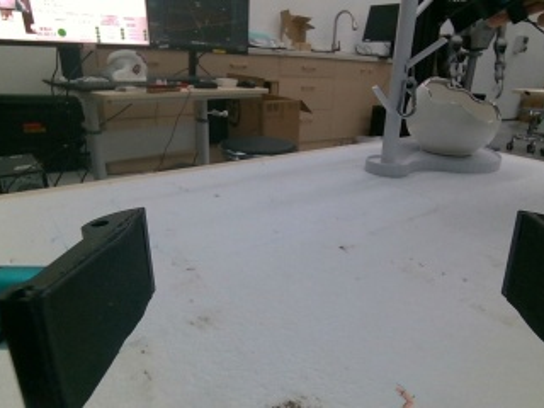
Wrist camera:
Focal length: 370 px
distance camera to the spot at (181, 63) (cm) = 222.5
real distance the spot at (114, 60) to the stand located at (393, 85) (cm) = 143.0
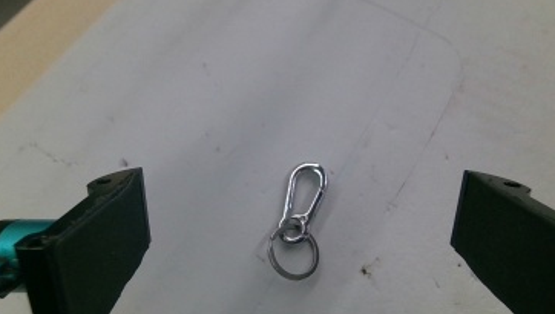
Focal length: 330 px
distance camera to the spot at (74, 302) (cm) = 5.8
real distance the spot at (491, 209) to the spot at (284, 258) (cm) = 11.3
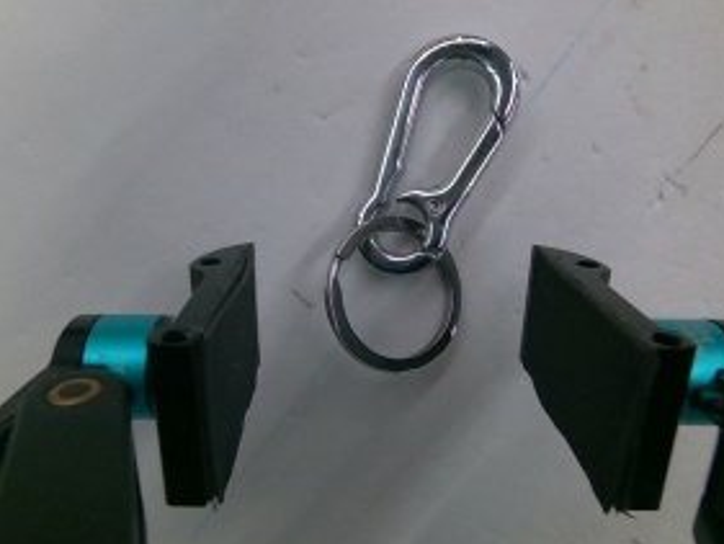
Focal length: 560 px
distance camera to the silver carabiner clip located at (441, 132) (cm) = 11.3
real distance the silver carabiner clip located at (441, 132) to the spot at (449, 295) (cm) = 3.3
